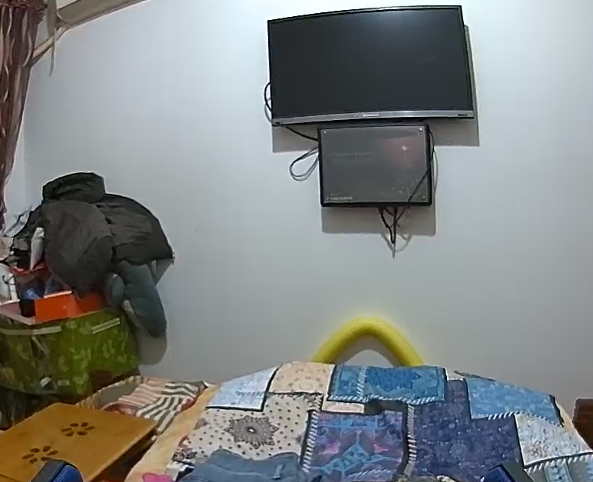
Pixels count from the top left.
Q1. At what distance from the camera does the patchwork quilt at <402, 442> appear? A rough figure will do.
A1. Around 0.8 m.

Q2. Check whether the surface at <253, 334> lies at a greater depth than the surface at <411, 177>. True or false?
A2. true

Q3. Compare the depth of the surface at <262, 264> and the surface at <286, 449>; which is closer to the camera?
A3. The surface at <286, 449> is closest.

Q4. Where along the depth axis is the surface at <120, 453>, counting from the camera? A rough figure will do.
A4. 0.8 m from the camera.

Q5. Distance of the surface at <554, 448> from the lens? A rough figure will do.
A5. Looks like 0.7 m.

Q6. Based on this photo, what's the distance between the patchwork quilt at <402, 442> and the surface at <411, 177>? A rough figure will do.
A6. Around 1.0 m, point to point.

